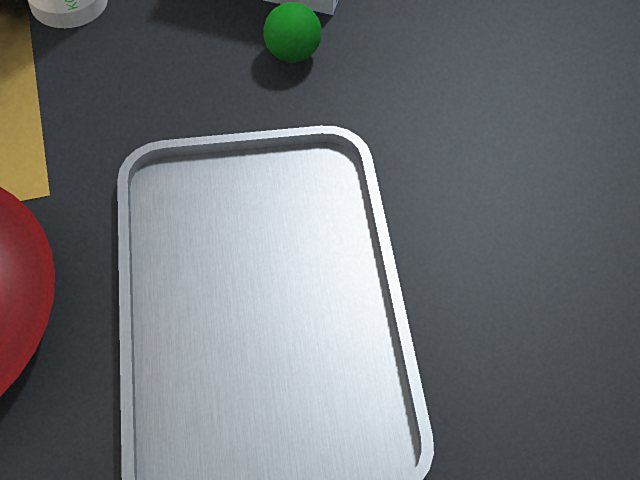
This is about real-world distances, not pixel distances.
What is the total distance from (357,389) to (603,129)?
27.1 cm

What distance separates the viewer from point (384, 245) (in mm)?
515

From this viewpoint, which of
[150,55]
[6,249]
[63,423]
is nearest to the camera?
[63,423]

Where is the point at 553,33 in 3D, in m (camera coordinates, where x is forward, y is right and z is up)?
(0.637, 0.182, 0.161)

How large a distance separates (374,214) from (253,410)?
0.149 metres

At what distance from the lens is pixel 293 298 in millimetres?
504

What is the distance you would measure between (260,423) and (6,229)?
0.668 ft

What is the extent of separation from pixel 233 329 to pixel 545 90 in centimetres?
29.7

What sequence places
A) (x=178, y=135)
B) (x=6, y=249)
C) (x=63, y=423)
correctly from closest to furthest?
(x=63, y=423) → (x=6, y=249) → (x=178, y=135)

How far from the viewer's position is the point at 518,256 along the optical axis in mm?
529

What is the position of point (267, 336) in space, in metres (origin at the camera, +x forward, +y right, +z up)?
(0.490, -0.032, -0.058)

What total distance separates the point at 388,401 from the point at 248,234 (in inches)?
5.57

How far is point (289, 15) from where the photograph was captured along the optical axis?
579 mm

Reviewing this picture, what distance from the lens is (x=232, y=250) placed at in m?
0.521

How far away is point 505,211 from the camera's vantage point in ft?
1.794

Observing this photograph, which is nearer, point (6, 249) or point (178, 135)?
point (6, 249)

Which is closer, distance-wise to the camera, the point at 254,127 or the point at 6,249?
the point at 6,249

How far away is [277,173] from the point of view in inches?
21.83

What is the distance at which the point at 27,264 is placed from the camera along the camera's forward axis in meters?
0.499

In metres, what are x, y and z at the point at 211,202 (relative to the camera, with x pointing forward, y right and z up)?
(0.540, -0.072, 0.025)

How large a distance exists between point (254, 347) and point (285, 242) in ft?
0.248

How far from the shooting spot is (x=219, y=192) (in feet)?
1.788
